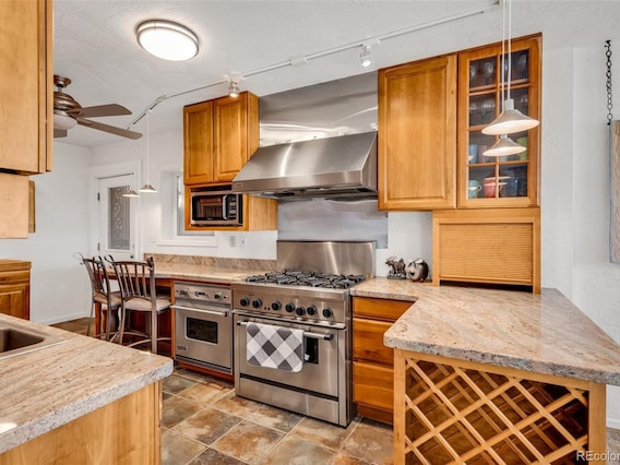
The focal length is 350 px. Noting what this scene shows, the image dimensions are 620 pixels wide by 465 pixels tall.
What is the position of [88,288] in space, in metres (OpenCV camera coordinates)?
(-3.19, 0.81, 4.88)

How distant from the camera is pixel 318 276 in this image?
283 cm

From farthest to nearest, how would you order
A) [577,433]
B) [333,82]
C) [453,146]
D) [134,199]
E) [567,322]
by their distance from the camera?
[134,199] > [333,82] > [453,146] > [567,322] > [577,433]

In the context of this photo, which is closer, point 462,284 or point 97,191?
point 462,284

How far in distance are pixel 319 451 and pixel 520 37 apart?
9.00ft

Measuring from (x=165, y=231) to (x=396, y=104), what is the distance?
313cm

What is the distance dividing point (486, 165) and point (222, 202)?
2.10 metres

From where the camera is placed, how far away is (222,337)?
9.20 feet

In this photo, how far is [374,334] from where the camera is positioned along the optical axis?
2.25 meters

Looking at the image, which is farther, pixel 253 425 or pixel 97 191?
pixel 97 191

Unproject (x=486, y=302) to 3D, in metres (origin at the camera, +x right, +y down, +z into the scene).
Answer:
(0.96, 0.38, 1.92)

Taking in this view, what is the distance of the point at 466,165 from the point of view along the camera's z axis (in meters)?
2.27

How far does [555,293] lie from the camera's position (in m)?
2.18

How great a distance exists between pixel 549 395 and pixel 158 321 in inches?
122

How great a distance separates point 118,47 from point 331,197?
1.85 meters

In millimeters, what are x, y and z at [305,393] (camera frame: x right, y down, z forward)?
(-36, 1114, 2393)

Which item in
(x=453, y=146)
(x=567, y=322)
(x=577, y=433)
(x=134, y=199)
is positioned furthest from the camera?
(x=134, y=199)

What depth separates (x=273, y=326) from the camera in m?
2.43

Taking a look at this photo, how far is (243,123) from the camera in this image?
300 cm

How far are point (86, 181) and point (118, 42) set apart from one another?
3478 mm

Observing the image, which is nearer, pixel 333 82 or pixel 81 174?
pixel 333 82

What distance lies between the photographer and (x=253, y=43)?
6.97ft

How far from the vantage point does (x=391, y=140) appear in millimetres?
2489
